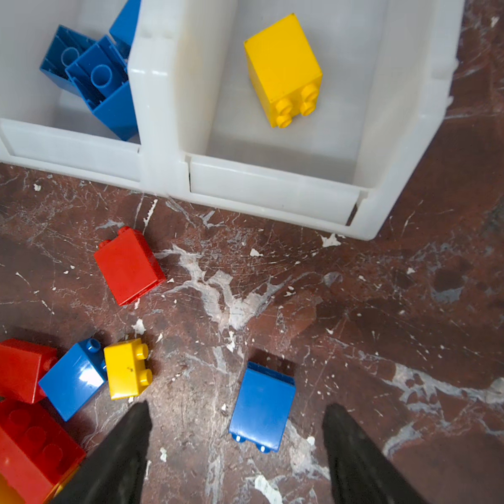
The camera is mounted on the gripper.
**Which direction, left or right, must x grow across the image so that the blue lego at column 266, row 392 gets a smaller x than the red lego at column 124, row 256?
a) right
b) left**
b)

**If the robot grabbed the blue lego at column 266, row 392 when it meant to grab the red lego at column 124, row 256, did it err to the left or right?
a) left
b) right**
b)

